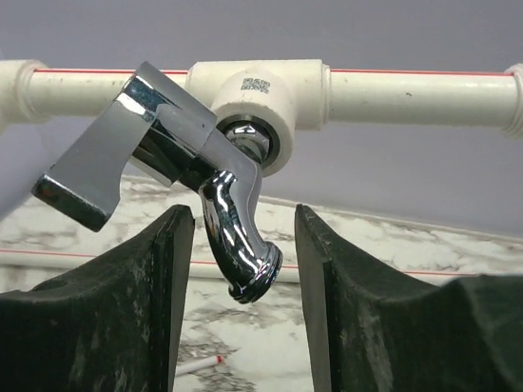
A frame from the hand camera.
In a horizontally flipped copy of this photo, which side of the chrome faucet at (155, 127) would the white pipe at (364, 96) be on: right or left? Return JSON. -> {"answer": "left"}
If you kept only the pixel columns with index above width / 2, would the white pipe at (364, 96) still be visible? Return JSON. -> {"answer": "yes"}
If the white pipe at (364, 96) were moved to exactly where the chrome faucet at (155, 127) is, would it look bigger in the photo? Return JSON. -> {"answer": "yes"}
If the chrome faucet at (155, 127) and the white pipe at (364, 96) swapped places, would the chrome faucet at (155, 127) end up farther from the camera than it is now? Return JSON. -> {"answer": "yes"}
